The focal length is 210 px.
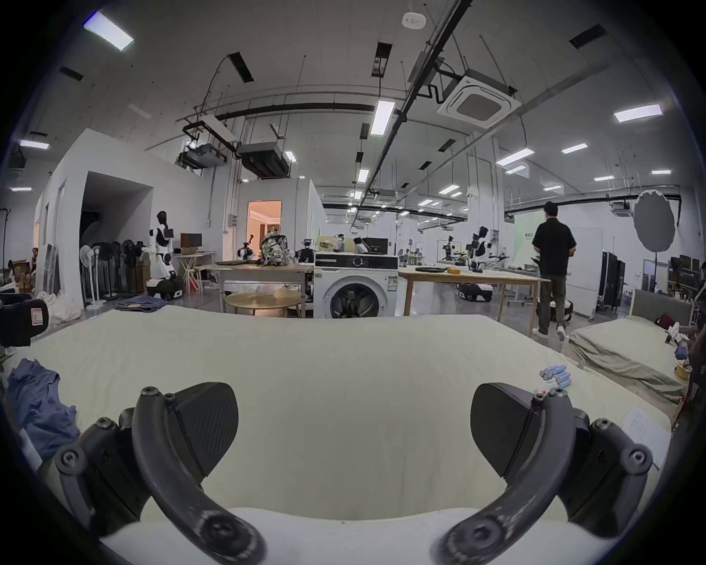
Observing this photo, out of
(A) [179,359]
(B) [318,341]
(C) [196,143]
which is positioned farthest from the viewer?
(C) [196,143]

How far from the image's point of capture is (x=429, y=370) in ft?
1.686

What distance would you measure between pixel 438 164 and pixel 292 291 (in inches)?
367.19

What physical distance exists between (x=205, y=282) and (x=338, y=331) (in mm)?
4933

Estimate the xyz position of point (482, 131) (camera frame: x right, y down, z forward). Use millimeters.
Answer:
(4234, -4932, 4767)

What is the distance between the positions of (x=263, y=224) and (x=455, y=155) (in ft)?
21.991

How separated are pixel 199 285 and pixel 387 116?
4.981m

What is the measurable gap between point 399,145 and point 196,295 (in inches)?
325.13

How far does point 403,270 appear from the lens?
151.0 centimetres

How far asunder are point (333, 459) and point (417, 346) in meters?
0.495

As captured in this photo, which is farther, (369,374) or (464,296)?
(464,296)

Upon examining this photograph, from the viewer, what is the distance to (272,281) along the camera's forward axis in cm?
157.6

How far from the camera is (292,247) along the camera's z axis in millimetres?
6155

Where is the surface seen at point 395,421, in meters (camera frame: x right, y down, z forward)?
(0.082, 0.264, 0.338)

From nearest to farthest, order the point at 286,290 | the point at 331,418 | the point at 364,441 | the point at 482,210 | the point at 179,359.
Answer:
the point at 364,441 → the point at 331,418 → the point at 179,359 → the point at 286,290 → the point at 482,210

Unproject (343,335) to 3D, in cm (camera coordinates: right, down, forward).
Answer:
(-3.5, 19.5, 75.3)

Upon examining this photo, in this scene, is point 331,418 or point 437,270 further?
point 437,270

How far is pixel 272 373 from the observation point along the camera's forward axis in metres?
0.472

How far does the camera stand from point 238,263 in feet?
5.315

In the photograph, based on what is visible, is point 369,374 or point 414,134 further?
point 414,134

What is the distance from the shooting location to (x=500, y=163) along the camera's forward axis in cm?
385.1

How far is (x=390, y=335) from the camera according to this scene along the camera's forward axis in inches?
30.22

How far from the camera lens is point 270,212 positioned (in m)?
6.241
